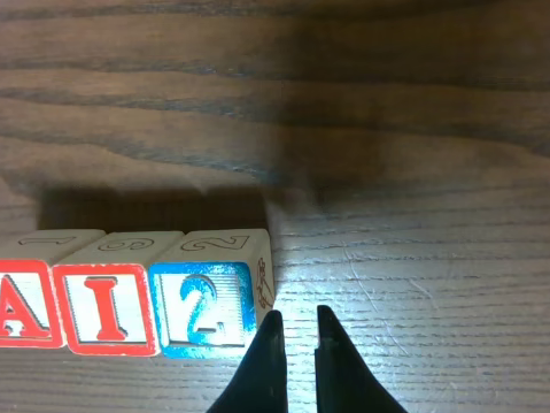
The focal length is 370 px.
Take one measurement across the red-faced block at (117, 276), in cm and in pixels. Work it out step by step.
Actual span ≈ 4.0 cm
Opposite edges: (117, 232), (117, 354)
Span in pixels = 354 − 232 = 122 px
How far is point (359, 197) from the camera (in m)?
0.121
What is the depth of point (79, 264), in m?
0.105
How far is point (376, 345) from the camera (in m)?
0.133
